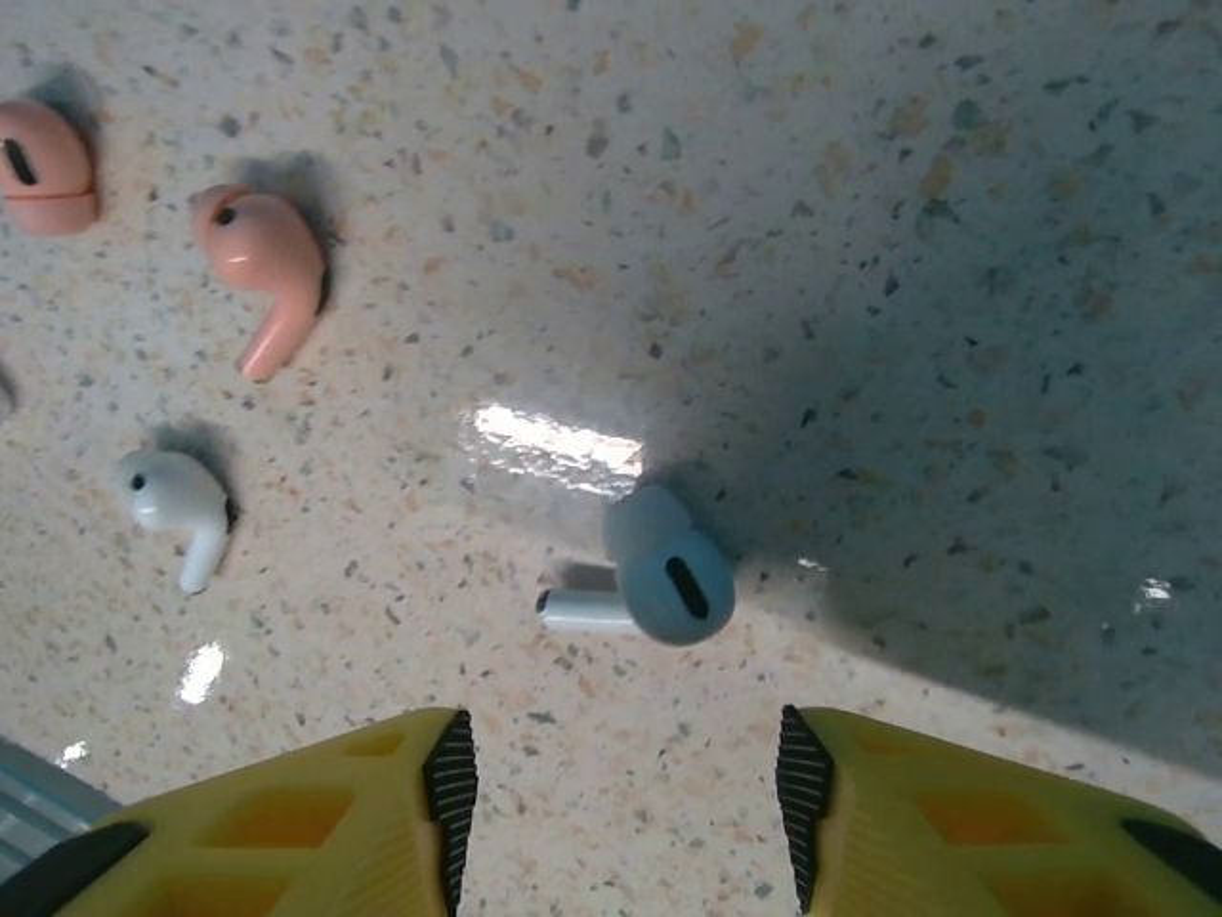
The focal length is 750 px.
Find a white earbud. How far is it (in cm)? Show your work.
Location: (172, 495)
Edge pixels: (142, 449), (219, 563)
Size in the image = sqrt((219 - 142)**2 + (563 - 449)**2) = 138 px
True size ~ 2.6 cm
Depth = focal length * true size / size in the image = 750 * 2.6 / 138 = 14.1 cm
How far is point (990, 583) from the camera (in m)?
0.094
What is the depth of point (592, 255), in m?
0.099
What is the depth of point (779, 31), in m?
0.082
